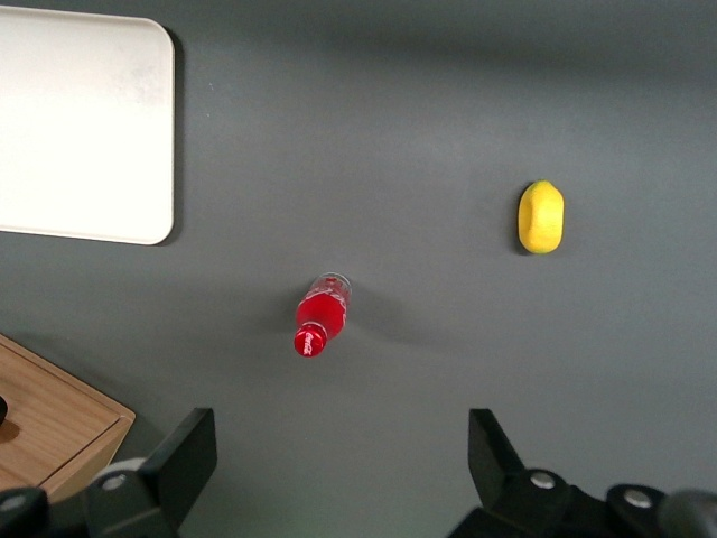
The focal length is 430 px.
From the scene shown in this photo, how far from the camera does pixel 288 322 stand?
583mm

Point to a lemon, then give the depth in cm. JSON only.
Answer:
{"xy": [541, 215], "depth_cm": 50.4}

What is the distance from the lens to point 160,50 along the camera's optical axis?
0.52 meters

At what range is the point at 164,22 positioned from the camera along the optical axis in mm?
516

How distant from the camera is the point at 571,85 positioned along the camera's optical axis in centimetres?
51.7

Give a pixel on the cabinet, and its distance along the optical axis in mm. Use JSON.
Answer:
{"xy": [56, 432], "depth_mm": 519}

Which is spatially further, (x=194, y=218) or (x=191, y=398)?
(x=191, y=398)

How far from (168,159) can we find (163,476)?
51.8 cm

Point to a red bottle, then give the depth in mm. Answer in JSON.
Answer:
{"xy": [319, 319], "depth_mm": 414}

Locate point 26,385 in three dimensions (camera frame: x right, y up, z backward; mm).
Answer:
(-436, -149, -552)

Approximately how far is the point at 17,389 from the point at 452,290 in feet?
1.86

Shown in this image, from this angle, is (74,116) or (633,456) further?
(633,456)

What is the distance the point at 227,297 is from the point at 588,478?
1.870ft

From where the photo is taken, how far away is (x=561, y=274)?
559 millimetres

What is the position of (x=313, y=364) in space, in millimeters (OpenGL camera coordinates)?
(-69, -131, -593)

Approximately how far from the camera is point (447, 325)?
1.893 feet

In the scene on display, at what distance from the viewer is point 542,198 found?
0.51 metres

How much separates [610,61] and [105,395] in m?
0.80

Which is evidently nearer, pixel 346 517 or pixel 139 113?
pixel 139 113

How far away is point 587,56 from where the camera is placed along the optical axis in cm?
51.1
